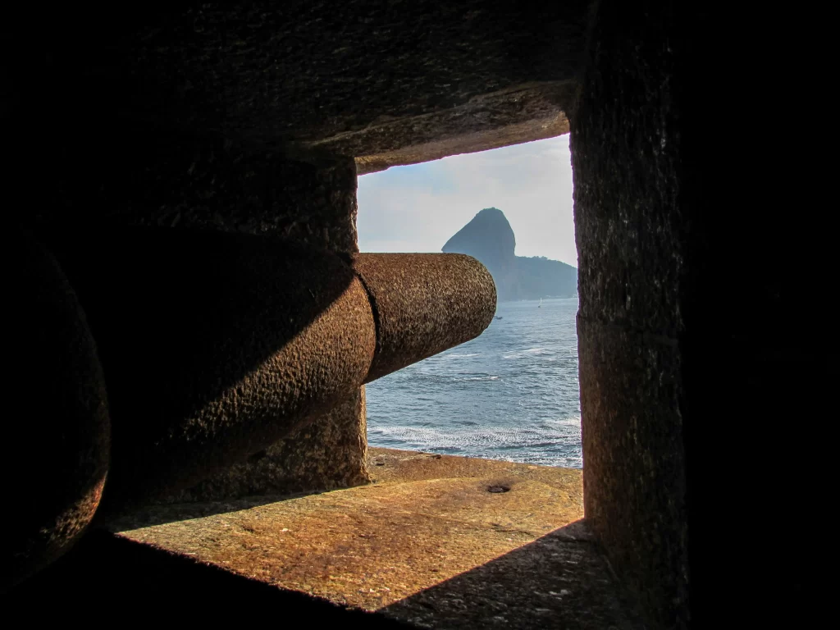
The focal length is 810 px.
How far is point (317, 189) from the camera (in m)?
2.42
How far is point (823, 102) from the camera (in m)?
1.79
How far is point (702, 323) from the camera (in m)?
1.81
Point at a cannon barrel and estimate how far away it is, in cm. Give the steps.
Pixel: (249, 340)
Edges: (105, 370), (495, 289)
Span in pixels = sqrt((495 - 105)^2 + (370 - 289)^2) = 398 px
Physical span: about 95.0 cm
Distance = focal length * physical span / span in pixels = 810 * 95.0 / 398 = 193.3 cm
